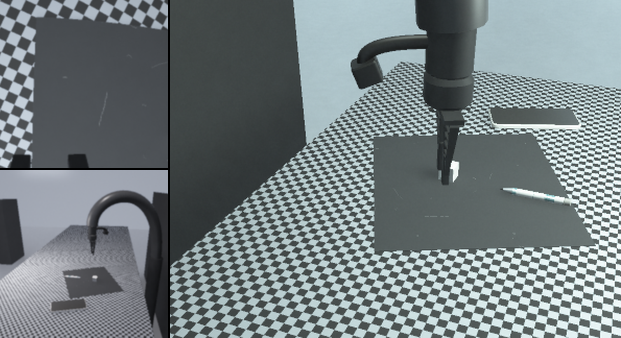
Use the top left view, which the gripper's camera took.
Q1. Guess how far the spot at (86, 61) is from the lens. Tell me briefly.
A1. In camera coordinates, the spot at (86, 61) has a depth of 213 mm.

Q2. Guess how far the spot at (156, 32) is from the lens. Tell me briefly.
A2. In camera coordinates, the spot at (156, 32) has a depth of 217 mm.

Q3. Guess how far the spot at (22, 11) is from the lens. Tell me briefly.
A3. In camera coordinates, the spot at (22, 11) has a depth of 192 mm.

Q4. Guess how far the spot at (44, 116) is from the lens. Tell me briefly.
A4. In camera coordinates, the spot at (44, 116) has a depth of 221 mm.

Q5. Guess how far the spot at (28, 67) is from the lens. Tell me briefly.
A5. In camera coordinates, the spot at (28, 67) has a depth of 207 mm.

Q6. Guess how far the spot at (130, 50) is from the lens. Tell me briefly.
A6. In camera coordinates, the spot at (130, 50) has a depth of 217 mm.

